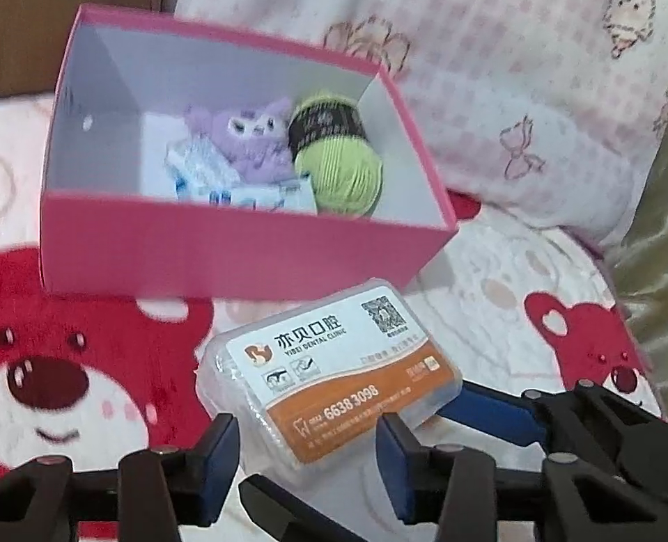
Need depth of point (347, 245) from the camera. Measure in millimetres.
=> roughly 358 millimetres
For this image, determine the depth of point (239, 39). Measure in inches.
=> roughly 16.2 inches
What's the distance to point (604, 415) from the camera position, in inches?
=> roughly 7.2 inches
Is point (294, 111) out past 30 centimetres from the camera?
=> yes
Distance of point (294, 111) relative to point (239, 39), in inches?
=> roughly 3.5 inches
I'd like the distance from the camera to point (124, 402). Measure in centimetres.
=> roughly 30.5 centimetres
